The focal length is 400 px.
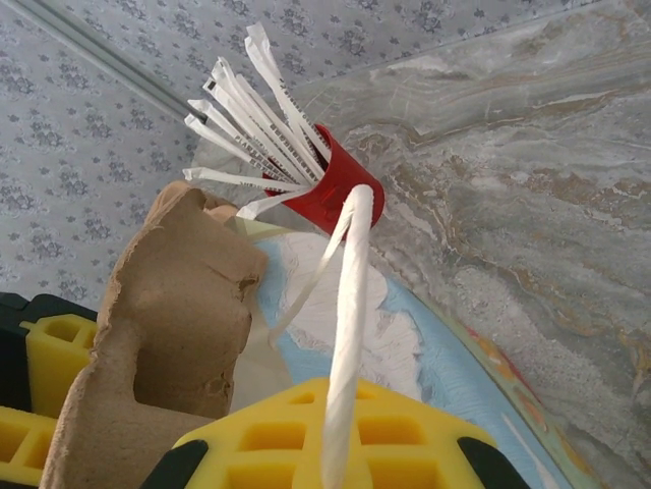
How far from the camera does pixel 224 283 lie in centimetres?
16.5

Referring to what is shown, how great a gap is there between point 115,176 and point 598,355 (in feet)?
2.56

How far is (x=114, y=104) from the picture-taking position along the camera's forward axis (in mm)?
738

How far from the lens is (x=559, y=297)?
13.36 inches

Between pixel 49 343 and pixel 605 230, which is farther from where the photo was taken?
pixel 605 230

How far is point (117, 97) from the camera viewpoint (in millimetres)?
741

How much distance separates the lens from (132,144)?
0.77m

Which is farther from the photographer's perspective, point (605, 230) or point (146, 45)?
point (146, 45)

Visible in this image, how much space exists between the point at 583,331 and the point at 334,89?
472mm

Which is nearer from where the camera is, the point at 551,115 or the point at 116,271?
the point at 116,271

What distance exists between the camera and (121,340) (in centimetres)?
12.3

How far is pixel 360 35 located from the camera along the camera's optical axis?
55.4 cm

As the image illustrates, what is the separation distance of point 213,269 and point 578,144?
1.214ft

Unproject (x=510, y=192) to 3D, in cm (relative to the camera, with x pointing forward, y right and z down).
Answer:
(39.7, 18.4, -5.3)

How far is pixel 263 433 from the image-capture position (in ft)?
0.23

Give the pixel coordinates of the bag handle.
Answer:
(348,295)

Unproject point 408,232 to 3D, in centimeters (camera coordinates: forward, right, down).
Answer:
(44.9, 9.2, -1.4)

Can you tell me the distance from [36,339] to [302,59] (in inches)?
23.46
